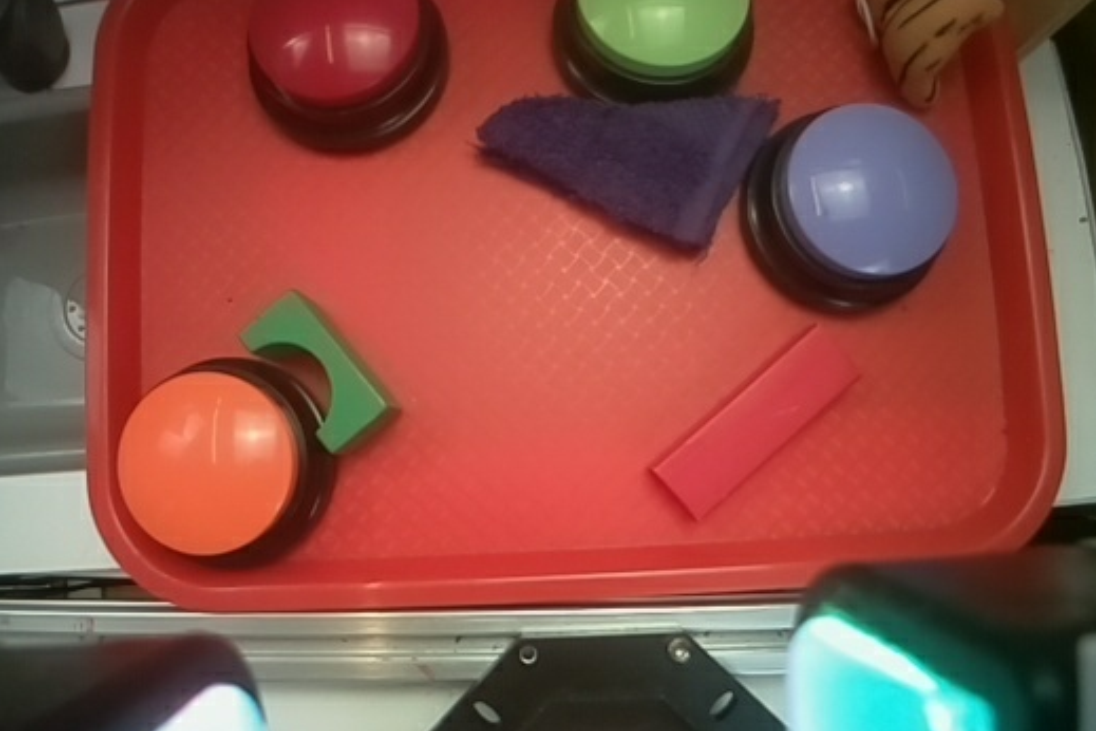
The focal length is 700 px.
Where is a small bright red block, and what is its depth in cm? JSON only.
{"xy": [754, 421], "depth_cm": 29.4}
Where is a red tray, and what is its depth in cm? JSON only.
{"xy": [528, 546], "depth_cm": 29.8}
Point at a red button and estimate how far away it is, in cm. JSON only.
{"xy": [336, 34], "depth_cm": 27.7}
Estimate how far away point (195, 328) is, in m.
0.30
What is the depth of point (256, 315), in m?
0.30
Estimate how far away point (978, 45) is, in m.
0.30
